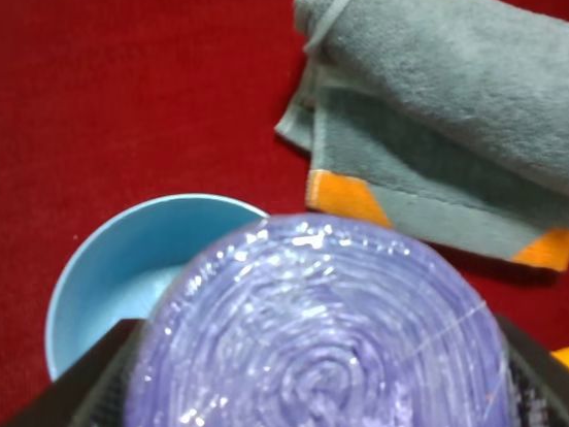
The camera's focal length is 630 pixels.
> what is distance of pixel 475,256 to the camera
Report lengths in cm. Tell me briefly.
Somewhere near 33.7 cm.
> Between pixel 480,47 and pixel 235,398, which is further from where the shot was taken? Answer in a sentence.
Pixel 480,47 is the farther one.
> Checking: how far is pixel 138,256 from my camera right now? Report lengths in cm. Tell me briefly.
29.5 cm from the camera.
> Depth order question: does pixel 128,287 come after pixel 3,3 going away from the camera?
no
